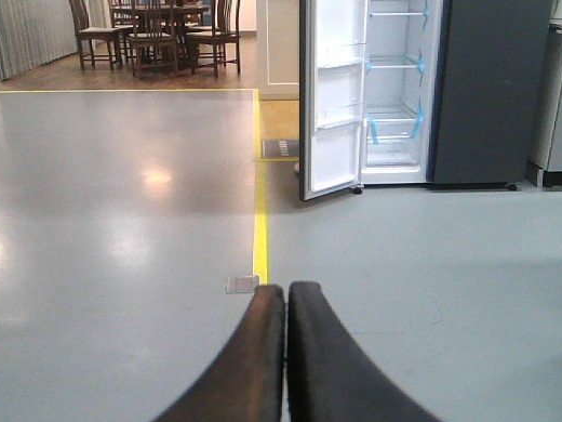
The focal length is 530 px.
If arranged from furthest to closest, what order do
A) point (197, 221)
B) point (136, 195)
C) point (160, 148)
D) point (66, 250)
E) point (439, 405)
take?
1. point (160, 148)
2. point (136, 195)
3. point (197, 221)
4. point (66, 250)
5. point (439, 405)

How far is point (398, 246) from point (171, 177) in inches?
54.05

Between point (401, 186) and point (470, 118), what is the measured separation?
0.479 metres

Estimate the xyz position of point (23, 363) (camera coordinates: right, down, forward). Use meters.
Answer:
(-0.729, 0.429, 1.544)

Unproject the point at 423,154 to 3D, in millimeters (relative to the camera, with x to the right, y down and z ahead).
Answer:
(727, -291, 2723)

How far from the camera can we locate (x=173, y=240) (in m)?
2.233

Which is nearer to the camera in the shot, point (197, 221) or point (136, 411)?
point (136, 411)

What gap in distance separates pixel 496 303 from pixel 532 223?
0.734 meters

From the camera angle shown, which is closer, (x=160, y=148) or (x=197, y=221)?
(x=197, y=221)

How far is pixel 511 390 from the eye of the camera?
1401 millimetres

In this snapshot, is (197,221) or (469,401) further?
(197,221)

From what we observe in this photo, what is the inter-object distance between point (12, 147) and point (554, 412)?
3423 millimetres

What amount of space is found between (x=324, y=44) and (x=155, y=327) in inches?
53.08

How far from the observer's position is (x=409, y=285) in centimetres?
188.1

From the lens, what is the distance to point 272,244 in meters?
2.186

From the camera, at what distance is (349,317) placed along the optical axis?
5.596 feet

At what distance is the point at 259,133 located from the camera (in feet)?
12.411

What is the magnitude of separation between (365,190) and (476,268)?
2.800 feet

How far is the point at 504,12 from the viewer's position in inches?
93.78

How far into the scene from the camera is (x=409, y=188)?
2743 mm

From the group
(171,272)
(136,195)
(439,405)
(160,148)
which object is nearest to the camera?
(439,405)

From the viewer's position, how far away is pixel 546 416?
131.9cm

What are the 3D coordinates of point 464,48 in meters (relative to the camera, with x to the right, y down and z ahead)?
(0.842, -0.749, 2.438)
